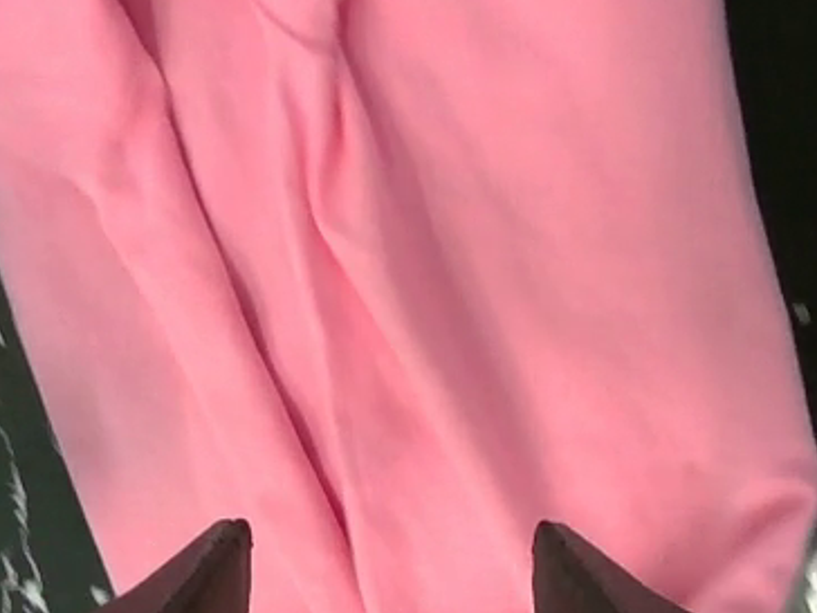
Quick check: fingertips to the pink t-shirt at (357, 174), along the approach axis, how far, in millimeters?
The pink t-shirt at (357, 174): 101 mm.
